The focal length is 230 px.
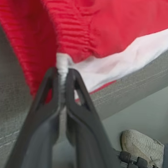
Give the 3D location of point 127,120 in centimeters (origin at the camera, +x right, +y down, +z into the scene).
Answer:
(13.1, 11.1, 74.0)

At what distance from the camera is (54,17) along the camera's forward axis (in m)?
0.128

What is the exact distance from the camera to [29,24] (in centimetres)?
13.9

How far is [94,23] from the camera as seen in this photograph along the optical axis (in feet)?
0.562

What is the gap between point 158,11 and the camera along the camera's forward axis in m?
0.244

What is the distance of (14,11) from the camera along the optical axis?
13.5cm

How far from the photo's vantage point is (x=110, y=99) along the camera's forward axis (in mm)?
248

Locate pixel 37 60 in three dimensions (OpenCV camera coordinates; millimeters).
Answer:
(-28, -14, 135)

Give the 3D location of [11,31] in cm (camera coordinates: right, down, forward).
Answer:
(-4.3, -3.1, 13.0)

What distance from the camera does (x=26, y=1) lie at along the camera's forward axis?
13.9 cm

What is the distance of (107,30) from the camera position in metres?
0.171

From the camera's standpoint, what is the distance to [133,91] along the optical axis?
29.2 cm
